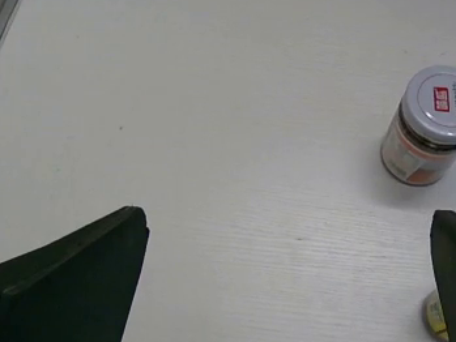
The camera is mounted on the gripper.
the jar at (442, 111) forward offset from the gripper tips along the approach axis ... 18.1 centimeters
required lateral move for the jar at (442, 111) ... right
